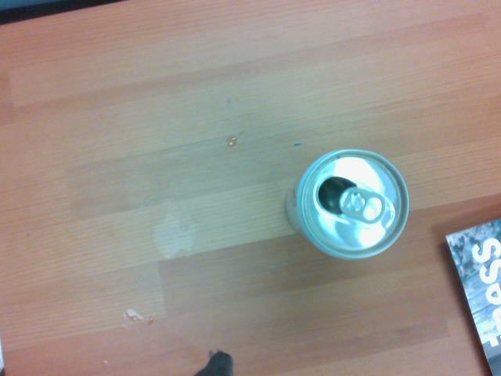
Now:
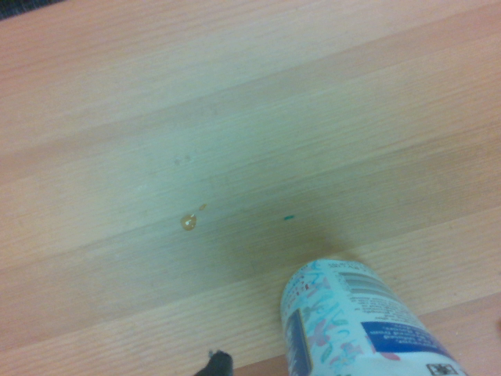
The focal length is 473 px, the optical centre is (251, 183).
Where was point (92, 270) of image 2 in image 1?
[165, 167]
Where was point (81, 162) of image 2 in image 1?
[165, 96]
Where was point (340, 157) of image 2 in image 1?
[334, 109]
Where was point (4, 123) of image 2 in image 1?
[119, 66]
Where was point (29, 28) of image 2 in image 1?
[142, 9]
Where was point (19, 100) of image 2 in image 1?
[131, 53]
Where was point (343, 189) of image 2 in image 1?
[334, 129]
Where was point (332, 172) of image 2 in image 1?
[328, 118]
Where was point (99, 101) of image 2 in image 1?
[182, 58]
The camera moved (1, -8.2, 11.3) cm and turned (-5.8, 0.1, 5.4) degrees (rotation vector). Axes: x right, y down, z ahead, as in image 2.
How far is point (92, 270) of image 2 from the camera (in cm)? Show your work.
In image 1: (165, 167)
Lens distortion: small
With the camera's turn undone = (165, 167) rotated by (5.8, -0.1, -5.4) degrees = (160, 127)
Disparity in y = 127 - 270 = -143 px
Pixels from centre = 127 - 183 = -56 px
Depth = (focal length × move down - pixels from centre × move ahead) / disparity = (473 × (-8.2) - (-56) × 11.3) / (-143) = (-3878.6 - (-632.8)) / (-143) = -3245.8 / (-143) = 22.7 cm
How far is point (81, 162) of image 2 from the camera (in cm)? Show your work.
In image 1: (165, 96)
Lens distortion: small
With the camera's turn undone = (165, 96) rotated by (5.8, -0.1, -5.4) degrees = (152, 54)
Disparity in y = 54 - 162 = -108 px
Pixels from centre = 54 - 183 = -129 px
Depth = (focal length × move down - pixels from centre × move ahead) / disparity = (473 × (-8.2) - (-129) × 11.3) / (-108) = (-3878.6 - (-1457.7)) / (-108) = -2420.9 / (-108) = 22.4 cm
